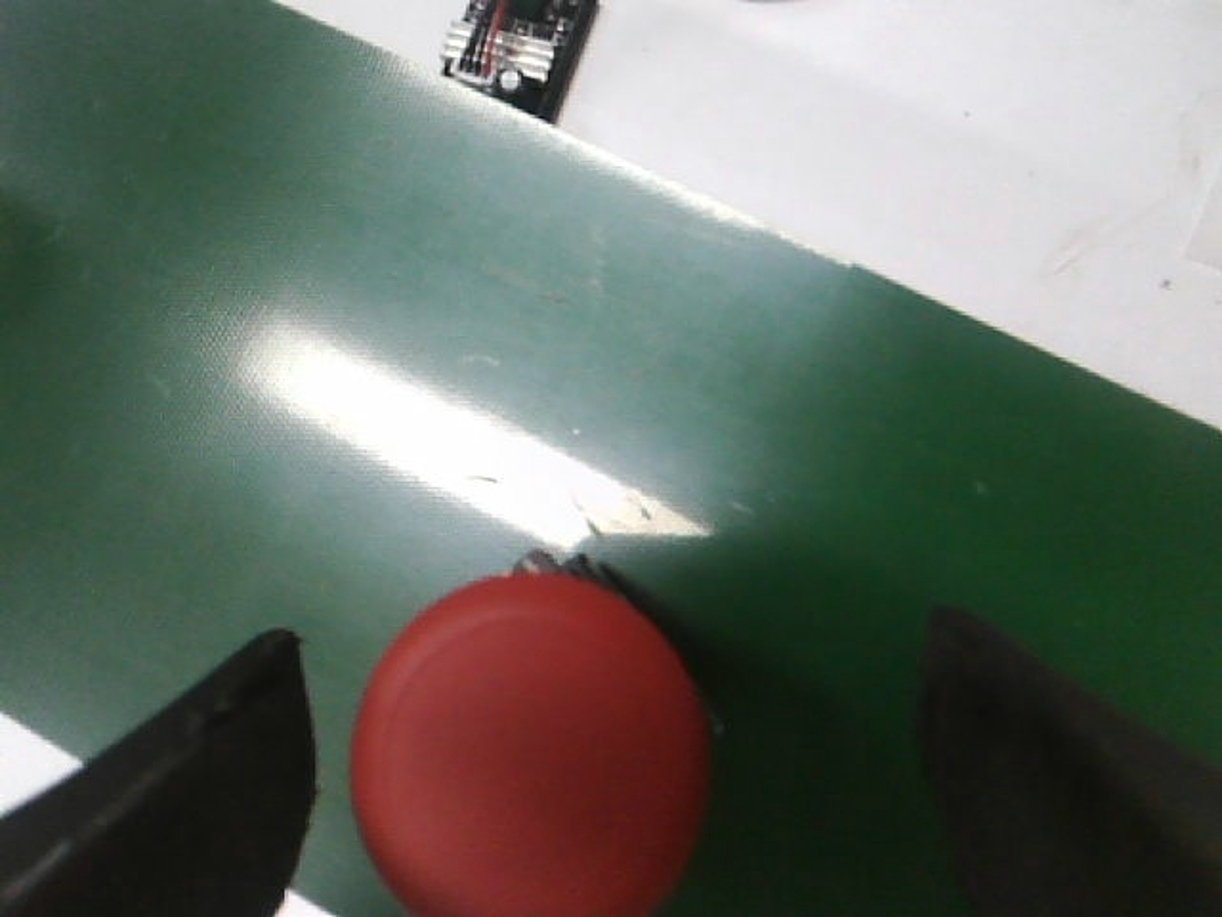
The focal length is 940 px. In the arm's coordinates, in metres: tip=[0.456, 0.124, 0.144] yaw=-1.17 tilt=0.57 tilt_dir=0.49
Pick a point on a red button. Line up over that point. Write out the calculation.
Red button: at (531, 747)
Spot straight below the gripper: (629, 694)
Error right in the picture ≈ -0.009 m
Error up in the picture ≈ -0.004 m
Picture right, in the arm's axes = (cos(yaw), sin(yaw)) = (cos(-1.17), sin(-1.17)) = (0.390, -0.921)
Picture up, in the arm's axes = (-sin(yaw), cos(yaw)) = (0.921, 0.390)
Move = error right × picture right + error up × picture up = -0.009 × (0.390, -0.921) + (-0.004) × (0.921, 0.390) = (-0.007, 0.007) m
Target = tip + move = (0.456, 0.124) + (-0.007, 0.007) = (0.449, 0.131) m
Length of the move = √((-0.007)² + 0.007²) = 0.010 m
Already lined up (within 0.02 m)? 0.010 < 0.02, so yes
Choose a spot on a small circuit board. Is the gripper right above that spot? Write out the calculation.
Small circuit board: at (520, 39)
Spot straight below the gripper: (629, 694)
Error right in the picture ≈ -0.032 m
Error up in the picture ≈ 0.166 m
Picture right, in the arm's axes = (cos(yaw), sin(yaw)) = (cos(-1.17), sin(-1.17)) = (0.390, -0.921)
Picture up, in the arm's axes = (-sin(yaw), cos(yaw)) = (0.921, 0.390)
Move = error right × picture right + error up × picture up = -0.032 × (0.390, -0.921) + 0.166 × (0.921, 0.390) = (0.140, 0.094) m
Target = tip + move = (0.456, 0.124) + (0.140, 0.094) = (0.596, 0.218) m
Length of the move = √(0.140² + 0.094²) = 0.169 m
Lined up (within 0.02 m)? 0.169 ≥ 0.02, so no
